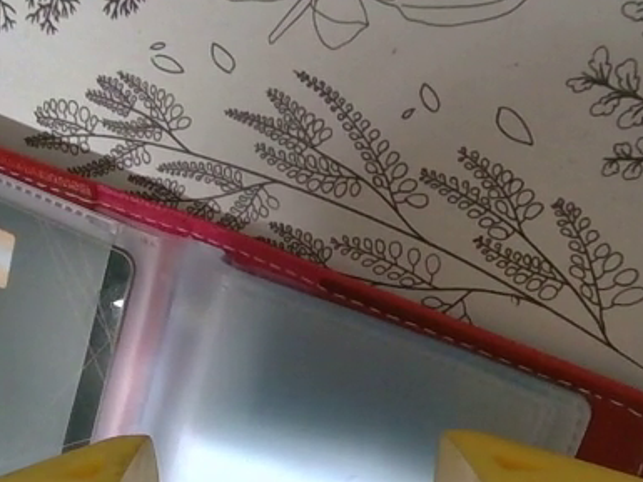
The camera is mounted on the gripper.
Need depth of the point at (588, 5) from the camera.
9.2 cm.

Estimate depth: the point at (498, 137).
9.9 cm.

How far into the scene is the point at (107, 109), counting from the camera?
11.4 cm.

How far does the point at (316, 42) lie from the point of view of this shot?
10.2 cm.

How far back from the lens is the point at (533, 347)?
10.5 cm.

Determine whether the point at (603, 232) is located at a distance greater than 20 cm from the camera. Yes or no?
No.

